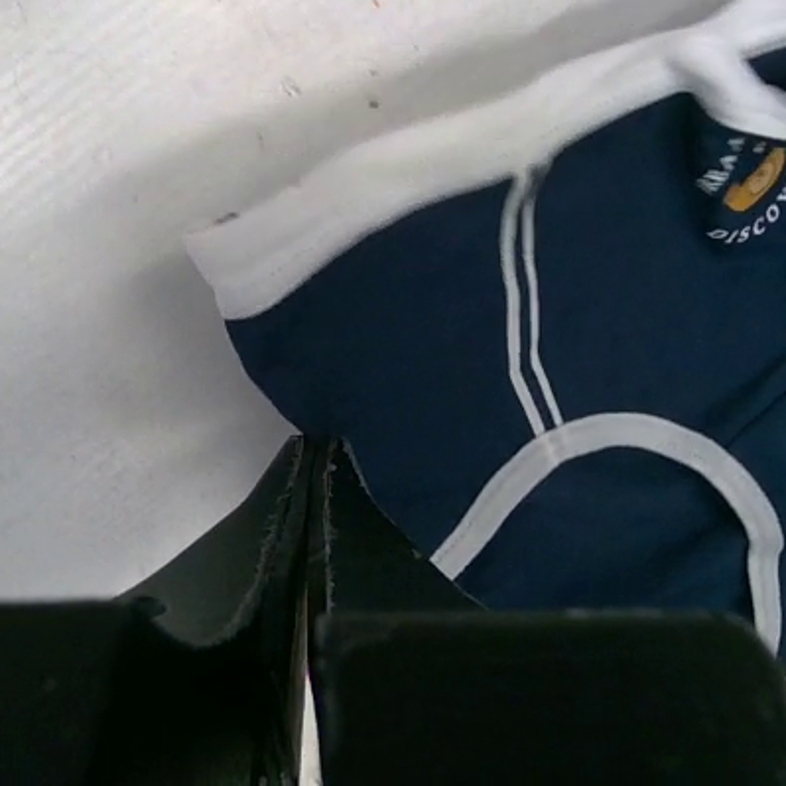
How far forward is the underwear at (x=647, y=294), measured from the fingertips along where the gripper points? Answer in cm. 5 cm
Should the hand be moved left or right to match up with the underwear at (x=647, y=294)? Right
